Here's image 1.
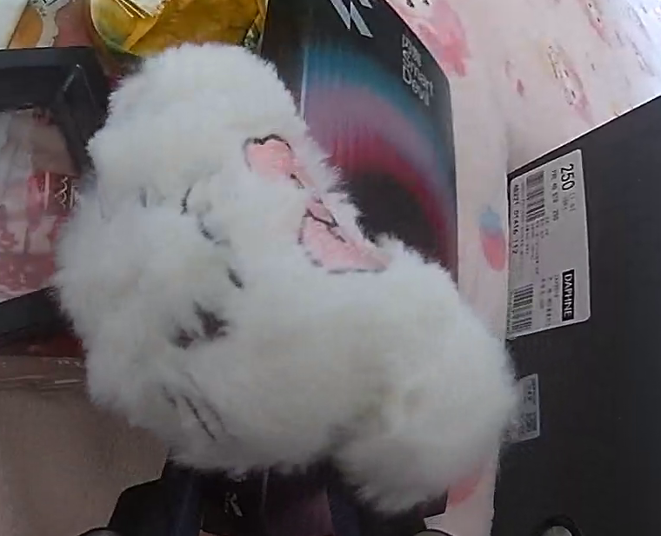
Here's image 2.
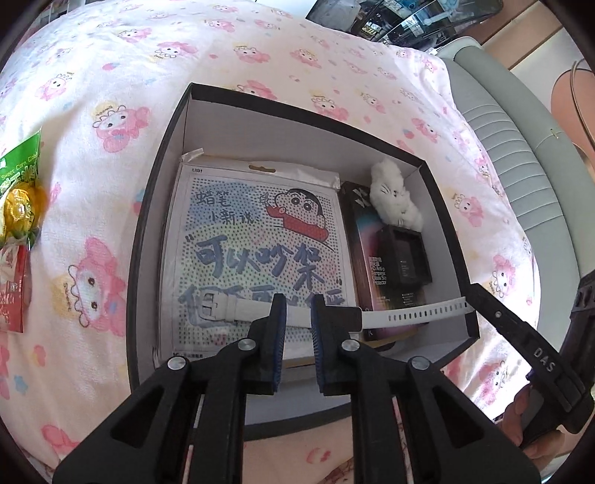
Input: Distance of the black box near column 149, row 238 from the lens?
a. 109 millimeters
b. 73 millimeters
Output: a.
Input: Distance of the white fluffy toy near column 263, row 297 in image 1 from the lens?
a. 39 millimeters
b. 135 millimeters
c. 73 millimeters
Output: c.
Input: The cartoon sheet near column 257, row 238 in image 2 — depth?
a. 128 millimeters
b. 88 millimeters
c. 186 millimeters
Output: c.
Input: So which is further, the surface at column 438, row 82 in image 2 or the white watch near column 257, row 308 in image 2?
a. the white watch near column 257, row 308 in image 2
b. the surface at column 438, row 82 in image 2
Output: b.
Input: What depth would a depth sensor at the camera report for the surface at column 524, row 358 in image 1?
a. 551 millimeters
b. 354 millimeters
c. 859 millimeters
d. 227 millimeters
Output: d.
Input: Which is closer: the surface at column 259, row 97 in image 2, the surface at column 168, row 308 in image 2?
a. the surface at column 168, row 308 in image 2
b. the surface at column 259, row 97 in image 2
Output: a.
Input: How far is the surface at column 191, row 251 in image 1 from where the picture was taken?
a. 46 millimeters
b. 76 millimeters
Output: b.
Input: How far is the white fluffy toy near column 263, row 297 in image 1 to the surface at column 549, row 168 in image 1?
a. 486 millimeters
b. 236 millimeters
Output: b.
